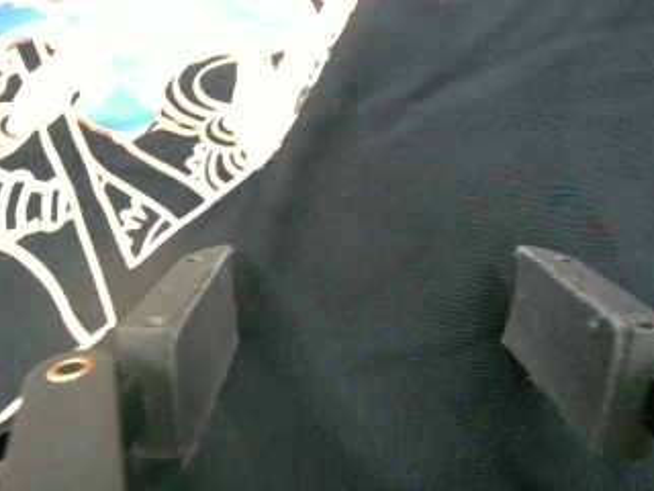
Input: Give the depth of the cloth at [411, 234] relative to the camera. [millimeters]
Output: The depth is 101 millimeters.
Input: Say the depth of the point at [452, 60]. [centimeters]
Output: I'd say 12.0 centimeters.
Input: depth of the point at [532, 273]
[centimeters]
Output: Roughly 7.8 centimeters from the viewpoint.
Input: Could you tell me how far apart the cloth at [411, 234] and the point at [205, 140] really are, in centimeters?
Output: Approximately 5.7 centimeters.
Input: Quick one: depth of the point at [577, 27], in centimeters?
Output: That's 12.2 centimeters.
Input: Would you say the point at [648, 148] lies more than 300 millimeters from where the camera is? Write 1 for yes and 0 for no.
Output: 0
